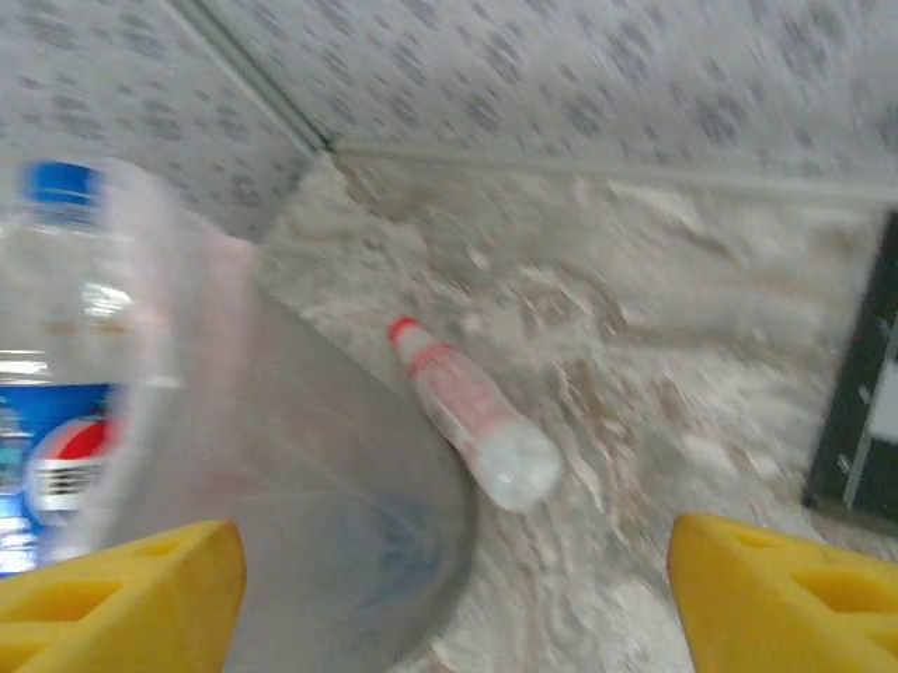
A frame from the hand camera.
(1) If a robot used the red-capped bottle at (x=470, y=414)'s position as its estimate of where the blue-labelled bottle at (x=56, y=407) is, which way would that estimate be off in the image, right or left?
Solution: right
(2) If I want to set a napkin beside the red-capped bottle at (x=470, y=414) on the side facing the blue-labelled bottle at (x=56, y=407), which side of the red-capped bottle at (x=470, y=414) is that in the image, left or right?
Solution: left
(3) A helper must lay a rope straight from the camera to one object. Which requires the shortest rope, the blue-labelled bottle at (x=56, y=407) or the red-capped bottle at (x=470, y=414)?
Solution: the blue-labelled bottle
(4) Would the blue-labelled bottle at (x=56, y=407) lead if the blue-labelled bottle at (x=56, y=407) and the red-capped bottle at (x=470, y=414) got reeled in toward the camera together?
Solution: yes
